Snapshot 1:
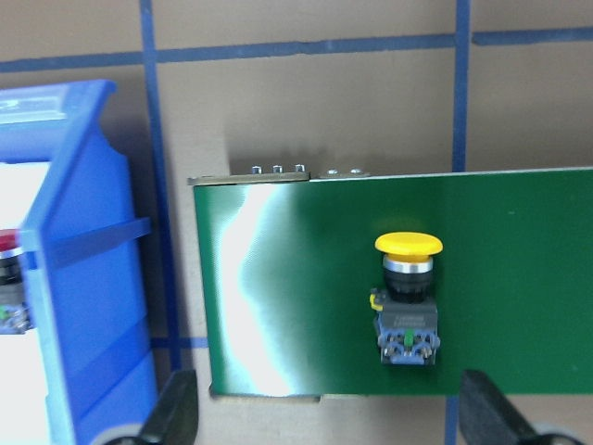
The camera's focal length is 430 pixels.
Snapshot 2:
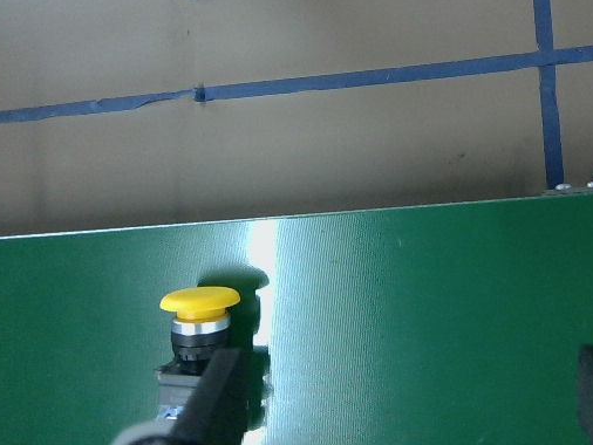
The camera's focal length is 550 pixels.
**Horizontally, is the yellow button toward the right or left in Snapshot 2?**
Left

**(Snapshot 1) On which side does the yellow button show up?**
Right

